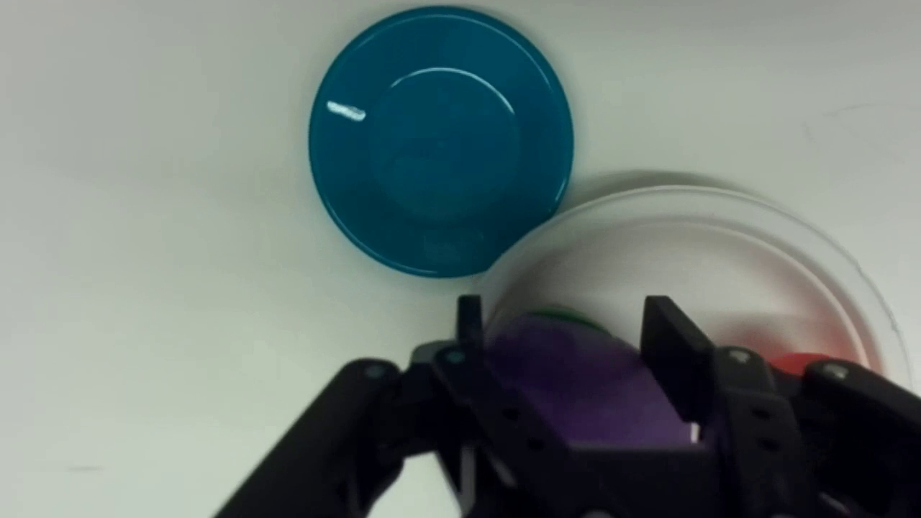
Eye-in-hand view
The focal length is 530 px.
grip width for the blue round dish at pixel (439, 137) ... 10.0cm
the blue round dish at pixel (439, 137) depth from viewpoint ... 20.3cm
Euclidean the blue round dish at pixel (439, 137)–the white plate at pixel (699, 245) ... 10.8cm
